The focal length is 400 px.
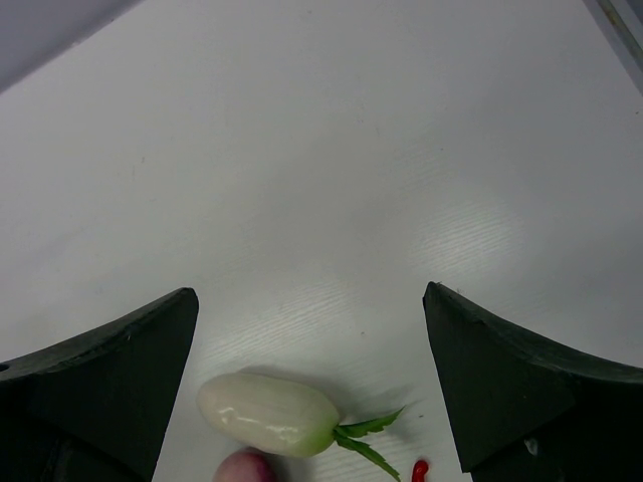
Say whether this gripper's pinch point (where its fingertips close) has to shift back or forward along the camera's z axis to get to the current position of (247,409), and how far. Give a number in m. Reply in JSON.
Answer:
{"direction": "forward", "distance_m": 0.176}

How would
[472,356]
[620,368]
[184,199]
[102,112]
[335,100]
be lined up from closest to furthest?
1. [620,368]
2. [472,356]
3. [335,100]
4. [184,199]
5. [102,112]

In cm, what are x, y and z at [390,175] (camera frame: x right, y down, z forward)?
(6.1, -6.3, 36.4)

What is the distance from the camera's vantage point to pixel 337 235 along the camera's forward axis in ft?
1.22

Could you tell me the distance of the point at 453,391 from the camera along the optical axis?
117 mm

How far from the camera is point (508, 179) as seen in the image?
335 millimetres

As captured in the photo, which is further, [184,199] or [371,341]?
[184,199]

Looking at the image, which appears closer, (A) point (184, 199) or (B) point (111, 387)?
(B) point (111, 387)

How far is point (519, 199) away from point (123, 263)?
15.89 inches

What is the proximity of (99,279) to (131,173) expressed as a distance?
0.12 metres

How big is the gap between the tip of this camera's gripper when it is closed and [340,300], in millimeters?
217

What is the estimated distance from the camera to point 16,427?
6.3 centimetres

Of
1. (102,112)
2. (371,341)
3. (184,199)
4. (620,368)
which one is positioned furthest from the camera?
(102,112)

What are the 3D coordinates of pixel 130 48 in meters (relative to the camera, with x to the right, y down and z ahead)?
(-0.232, -0.234, 0.471)

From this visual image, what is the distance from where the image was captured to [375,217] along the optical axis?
0.36 metres

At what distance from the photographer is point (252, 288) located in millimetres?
388

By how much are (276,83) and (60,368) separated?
38.4 centimetres

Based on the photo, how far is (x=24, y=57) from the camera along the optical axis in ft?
1.65

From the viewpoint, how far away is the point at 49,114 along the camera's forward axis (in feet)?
1.62

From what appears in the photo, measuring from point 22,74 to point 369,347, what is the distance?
1.843 ft

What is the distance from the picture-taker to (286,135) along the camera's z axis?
1.310ft

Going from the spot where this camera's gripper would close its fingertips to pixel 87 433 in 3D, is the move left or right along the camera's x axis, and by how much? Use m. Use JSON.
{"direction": "left", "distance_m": 0.043}

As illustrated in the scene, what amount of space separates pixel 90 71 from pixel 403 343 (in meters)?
0.48

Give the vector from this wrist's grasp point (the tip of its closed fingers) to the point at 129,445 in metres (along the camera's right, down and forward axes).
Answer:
(-0.043, 0.031, -0.052)

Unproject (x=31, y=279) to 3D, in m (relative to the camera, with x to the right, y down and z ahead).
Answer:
(-0.348, 0.043, 0.469)

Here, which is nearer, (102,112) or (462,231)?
(462,231)

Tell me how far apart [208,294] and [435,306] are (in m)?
0.31
